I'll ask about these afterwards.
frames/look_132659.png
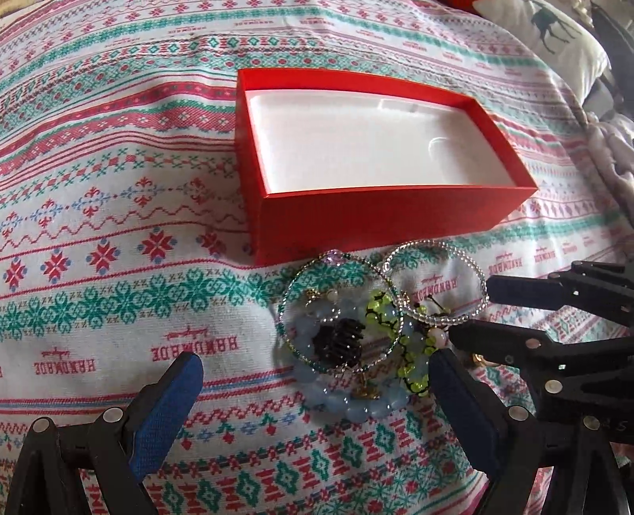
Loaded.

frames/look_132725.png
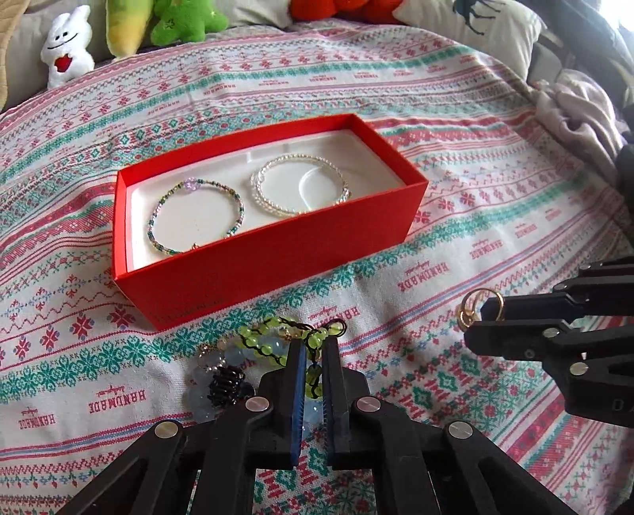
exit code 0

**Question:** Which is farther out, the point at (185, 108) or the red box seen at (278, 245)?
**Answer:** The point at (185, 108) is farther.

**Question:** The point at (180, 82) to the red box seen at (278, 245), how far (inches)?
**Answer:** Estimated: 12.6 inches.

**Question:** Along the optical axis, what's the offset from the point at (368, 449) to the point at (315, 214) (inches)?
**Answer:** The gap is 2.9 inches.

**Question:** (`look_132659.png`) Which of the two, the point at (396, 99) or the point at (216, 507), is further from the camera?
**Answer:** That would be the point at (396, 99).

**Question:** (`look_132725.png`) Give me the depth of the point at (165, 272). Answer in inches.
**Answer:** It's about 4.8 inches away.

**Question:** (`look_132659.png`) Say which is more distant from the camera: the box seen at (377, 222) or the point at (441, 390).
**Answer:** The box seen at (377, 222) is the more distant one.

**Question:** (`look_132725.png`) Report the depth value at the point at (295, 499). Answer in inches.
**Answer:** Looks like 4.3 inches.

